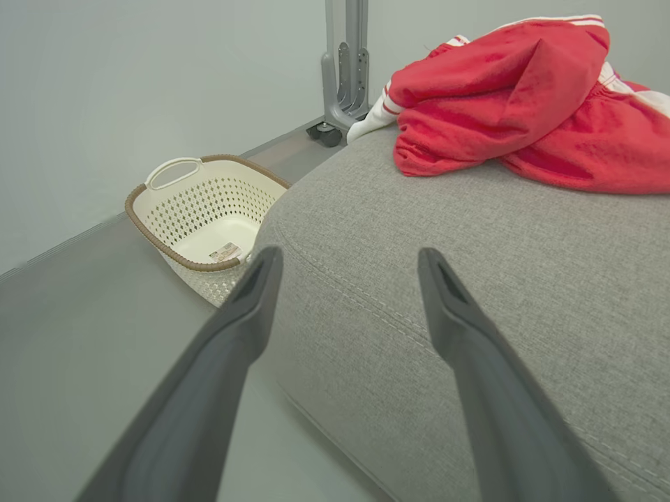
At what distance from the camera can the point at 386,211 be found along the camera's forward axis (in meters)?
0.254

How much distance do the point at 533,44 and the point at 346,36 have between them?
30.11 inches

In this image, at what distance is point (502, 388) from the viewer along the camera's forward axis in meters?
0.065

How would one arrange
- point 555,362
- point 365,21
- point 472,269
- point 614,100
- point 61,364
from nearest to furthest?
point 555,362
point 472,269
point 614,100
point 61,364
point 365,21

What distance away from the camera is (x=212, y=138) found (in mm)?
731

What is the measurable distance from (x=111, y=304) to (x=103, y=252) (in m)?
0.136

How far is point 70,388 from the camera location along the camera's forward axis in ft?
1.500

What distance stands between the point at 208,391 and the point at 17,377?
602mm

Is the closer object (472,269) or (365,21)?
(472,269)

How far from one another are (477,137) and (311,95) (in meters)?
0.744

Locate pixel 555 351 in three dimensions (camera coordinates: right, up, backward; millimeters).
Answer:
(115, -52, -176)

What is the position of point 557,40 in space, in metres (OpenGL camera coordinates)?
(0.168, 0.160, -0.244)

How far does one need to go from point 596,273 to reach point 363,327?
14.1 centimetres

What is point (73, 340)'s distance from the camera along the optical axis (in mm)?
506

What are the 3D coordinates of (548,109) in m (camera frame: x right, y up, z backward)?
(0.142, 0.095, -0.220)

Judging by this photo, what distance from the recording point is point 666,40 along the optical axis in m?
0.549

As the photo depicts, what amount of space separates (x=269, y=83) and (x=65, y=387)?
0.688 m

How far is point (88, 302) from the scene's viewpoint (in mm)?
553

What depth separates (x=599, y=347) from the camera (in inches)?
6.79

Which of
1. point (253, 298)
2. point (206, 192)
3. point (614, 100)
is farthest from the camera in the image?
point (206, 192)

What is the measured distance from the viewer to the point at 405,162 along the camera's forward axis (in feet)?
0.878

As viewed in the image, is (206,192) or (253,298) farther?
(206,192)
